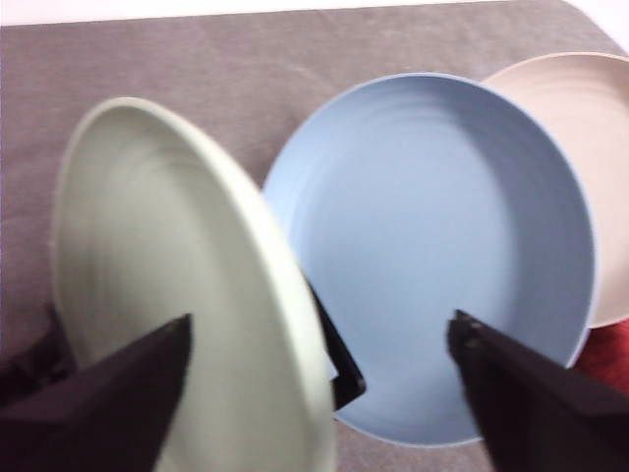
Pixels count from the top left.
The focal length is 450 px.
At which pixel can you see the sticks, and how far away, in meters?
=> I can't spot any sticks.
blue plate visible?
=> Yes.
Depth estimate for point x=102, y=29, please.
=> 0.418m.
